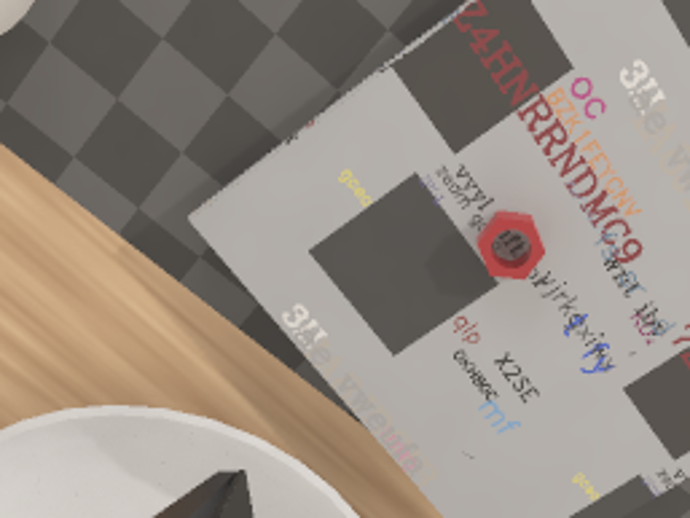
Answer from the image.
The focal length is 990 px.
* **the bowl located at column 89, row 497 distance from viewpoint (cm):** 32.3
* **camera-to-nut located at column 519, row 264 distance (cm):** 26.6
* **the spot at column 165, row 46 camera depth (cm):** 28.4
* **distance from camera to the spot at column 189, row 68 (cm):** 28.5
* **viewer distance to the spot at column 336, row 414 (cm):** 30.9
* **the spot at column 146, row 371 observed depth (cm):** 31.3
